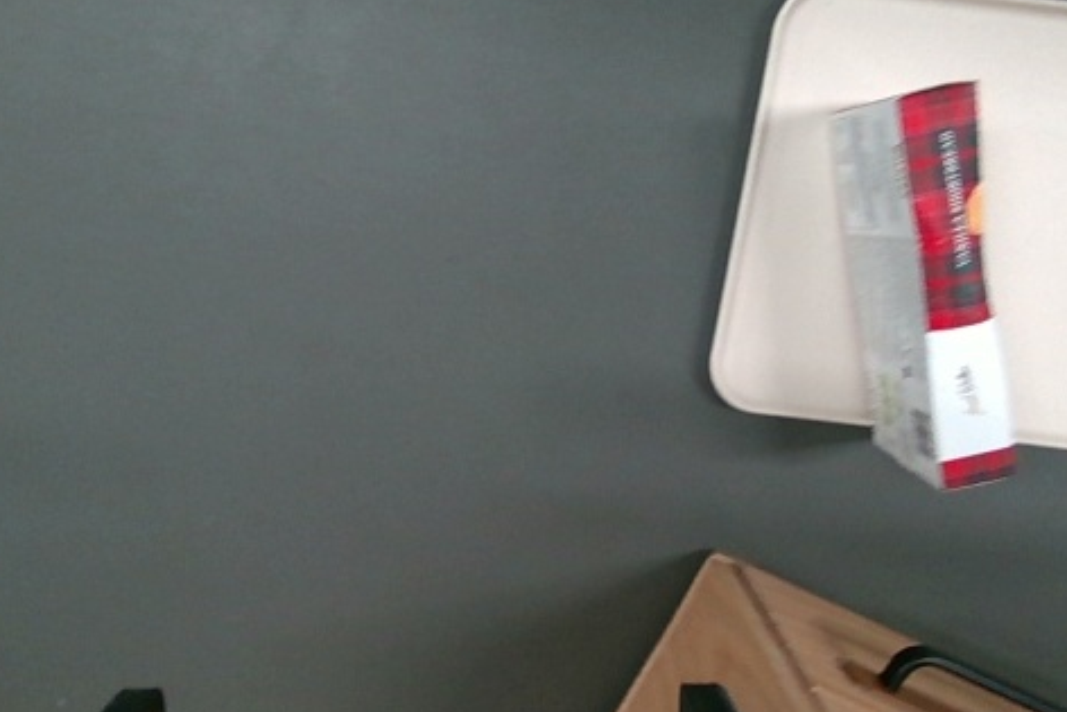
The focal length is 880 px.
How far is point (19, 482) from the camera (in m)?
0.61
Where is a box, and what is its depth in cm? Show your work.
Position in the image: (909, 181)
Endpoints: (902, 95), (943, 486)
Apparent size = sqrt((943 - 902)^2 + (486 - 95)^2) = 393 px
True size ≈ 20.4 cm
Distance = focal length * true size / apparent size = 880 * 20.4 / 393 = 45.7 cm
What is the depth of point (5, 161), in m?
0.55
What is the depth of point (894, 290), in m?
0.48
